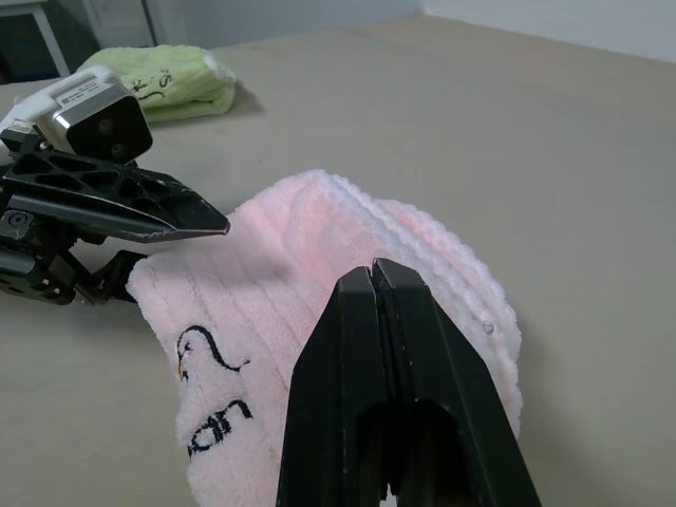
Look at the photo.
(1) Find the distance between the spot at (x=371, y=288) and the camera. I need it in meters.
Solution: 0.079 m
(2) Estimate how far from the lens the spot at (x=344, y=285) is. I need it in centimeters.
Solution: 8.0 cm
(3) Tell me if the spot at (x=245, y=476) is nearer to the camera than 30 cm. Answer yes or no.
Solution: Yes
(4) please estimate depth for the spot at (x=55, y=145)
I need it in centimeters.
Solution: 19.2 cm
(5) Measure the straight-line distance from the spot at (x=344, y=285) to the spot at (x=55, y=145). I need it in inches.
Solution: 7.2 in
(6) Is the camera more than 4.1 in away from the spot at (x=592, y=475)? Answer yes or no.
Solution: Yes
